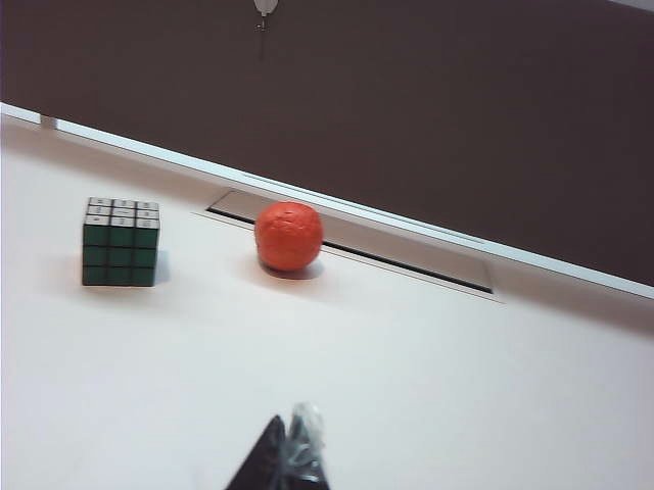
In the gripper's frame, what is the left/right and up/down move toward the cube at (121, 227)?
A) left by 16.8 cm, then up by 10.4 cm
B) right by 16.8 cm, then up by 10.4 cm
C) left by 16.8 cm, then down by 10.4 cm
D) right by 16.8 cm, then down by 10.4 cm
C
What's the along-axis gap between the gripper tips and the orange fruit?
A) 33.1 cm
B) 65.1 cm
A
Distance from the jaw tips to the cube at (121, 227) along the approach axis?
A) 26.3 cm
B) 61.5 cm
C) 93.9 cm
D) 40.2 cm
A
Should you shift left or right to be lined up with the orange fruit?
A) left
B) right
A
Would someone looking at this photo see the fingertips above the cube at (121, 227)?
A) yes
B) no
B
